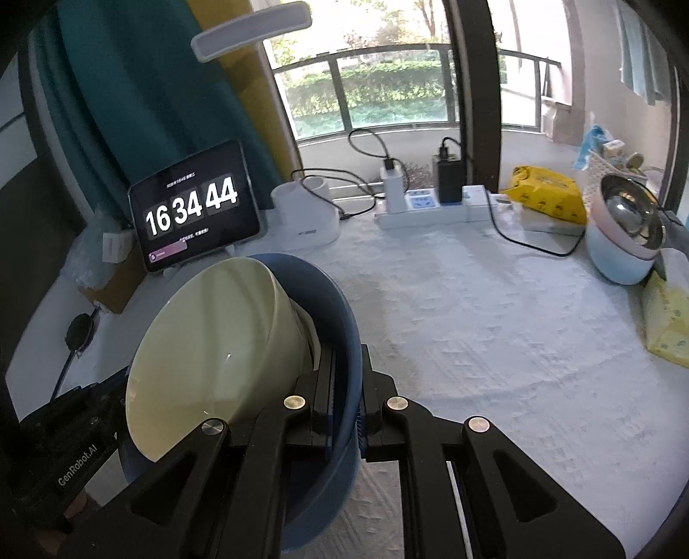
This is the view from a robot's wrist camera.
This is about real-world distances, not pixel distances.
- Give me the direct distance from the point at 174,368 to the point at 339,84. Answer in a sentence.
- They're about 190.9 cm apart.
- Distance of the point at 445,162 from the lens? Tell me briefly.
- Approximately 31.5 cm.
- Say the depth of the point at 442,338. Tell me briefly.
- Close to 23.9 cm.
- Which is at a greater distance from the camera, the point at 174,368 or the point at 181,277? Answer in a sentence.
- The farther one is the point at 181,277.
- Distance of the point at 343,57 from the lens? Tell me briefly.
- 129.0 cm or so.
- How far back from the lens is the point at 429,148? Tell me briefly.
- 162.4 cm from the camera.
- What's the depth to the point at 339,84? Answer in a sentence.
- Its depth is about 144.0 cm.
